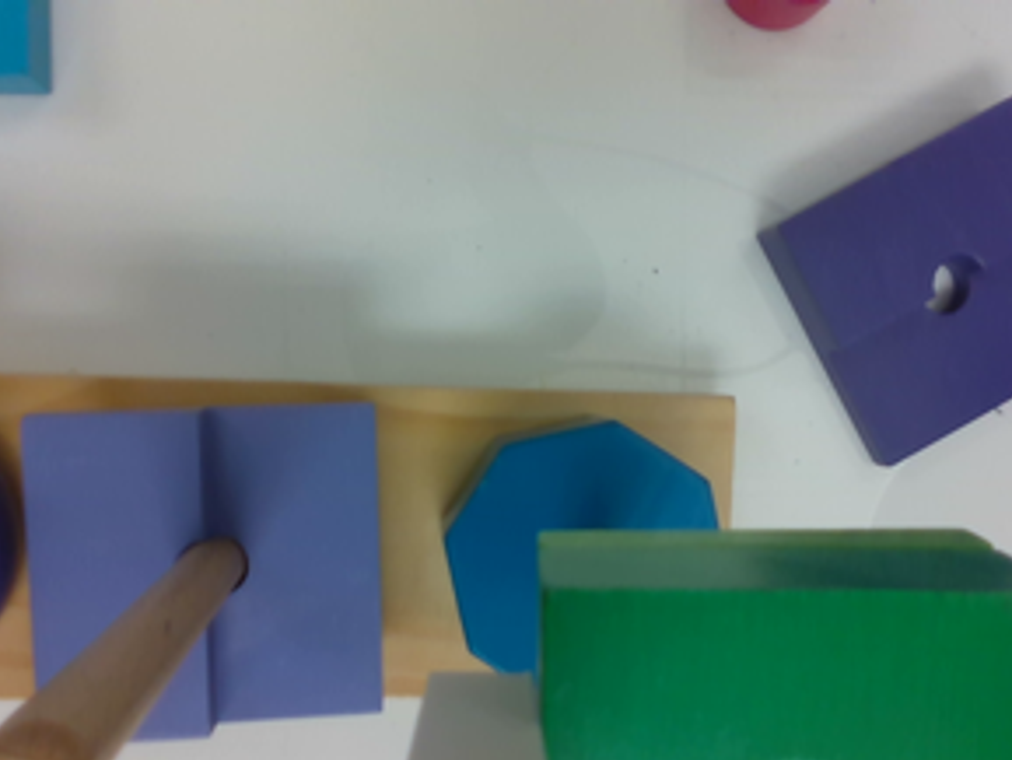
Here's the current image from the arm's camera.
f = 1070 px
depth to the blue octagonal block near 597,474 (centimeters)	26.9
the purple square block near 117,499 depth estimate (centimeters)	24.9
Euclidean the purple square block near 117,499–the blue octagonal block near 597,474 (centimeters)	11.4
